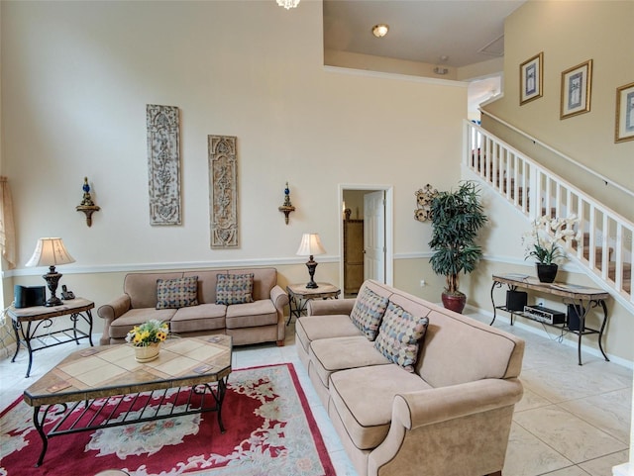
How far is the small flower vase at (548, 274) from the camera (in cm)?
349.2
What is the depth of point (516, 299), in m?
3.85
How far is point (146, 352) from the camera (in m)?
2.17
